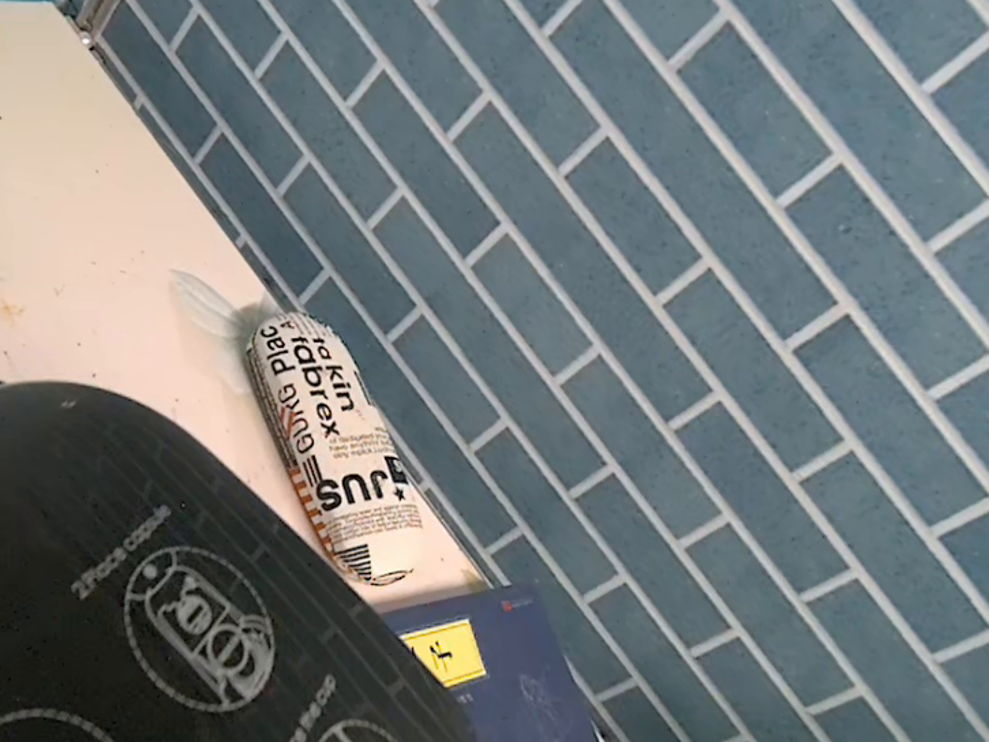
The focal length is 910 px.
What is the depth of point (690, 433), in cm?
55.4
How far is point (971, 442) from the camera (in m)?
0.486
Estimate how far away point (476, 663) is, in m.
0.512
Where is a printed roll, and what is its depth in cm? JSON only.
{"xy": [344, 450], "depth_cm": 49.6}
